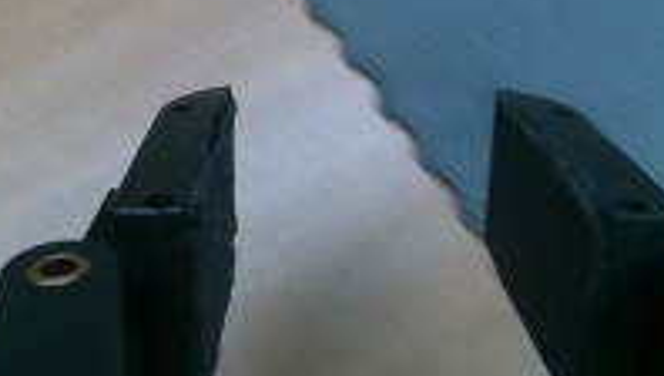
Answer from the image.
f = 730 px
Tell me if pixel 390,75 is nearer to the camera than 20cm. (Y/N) Y
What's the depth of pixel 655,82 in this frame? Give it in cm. 15.1cm, roughly.
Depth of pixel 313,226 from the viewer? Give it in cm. 13.8cm or so.
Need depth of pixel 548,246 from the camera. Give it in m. It's 0.085m away.
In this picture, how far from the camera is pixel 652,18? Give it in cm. Close to 15.6cm.
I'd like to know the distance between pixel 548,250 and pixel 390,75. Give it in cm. Roughly 7.2cm.
